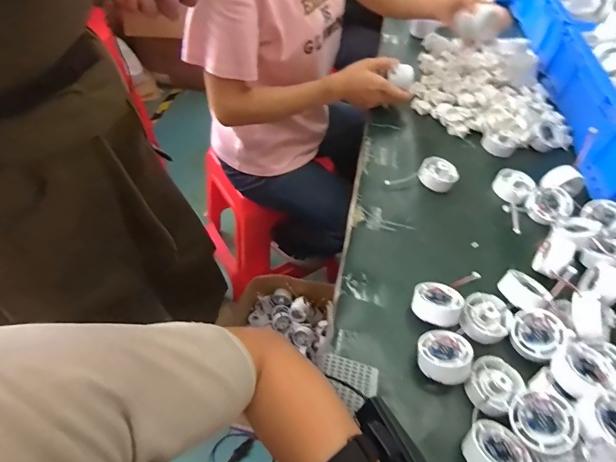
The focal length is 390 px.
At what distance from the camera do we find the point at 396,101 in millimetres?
734

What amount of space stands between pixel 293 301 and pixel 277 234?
0.20 m

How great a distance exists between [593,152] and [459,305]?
41.4 centimetres

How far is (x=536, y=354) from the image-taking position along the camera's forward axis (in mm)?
431

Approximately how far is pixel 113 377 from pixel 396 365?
315mm

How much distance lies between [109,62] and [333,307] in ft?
1.33

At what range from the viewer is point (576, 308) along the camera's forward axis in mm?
443

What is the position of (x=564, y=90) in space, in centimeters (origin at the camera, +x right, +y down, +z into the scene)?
(51.3, -28.1, 77.9)

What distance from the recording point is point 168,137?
1926 mm

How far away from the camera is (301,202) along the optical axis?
1014 millimetres

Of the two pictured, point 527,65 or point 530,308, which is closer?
point 530,308

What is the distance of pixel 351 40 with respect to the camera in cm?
127.4

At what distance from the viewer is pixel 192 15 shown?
620 mm

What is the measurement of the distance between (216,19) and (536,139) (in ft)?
1.91

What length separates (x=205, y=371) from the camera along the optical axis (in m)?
0.28

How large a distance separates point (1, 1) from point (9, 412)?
43.2cm

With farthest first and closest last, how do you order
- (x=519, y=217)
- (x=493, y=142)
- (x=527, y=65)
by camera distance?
(x=527, y=65) → (x=493, y=142) → (x=519, y=217)

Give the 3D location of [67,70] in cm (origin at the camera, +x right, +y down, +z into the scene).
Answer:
(-27.6, -18.4, 44.7)

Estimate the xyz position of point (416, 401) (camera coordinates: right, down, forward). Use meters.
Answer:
(0.117, 0.184, 0.420)

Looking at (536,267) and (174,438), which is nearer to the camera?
(174,438)

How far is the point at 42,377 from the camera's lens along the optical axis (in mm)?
189

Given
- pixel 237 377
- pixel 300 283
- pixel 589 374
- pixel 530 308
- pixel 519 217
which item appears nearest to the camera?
pixel 237 377

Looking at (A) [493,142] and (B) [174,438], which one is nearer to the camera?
(B) [174,438]
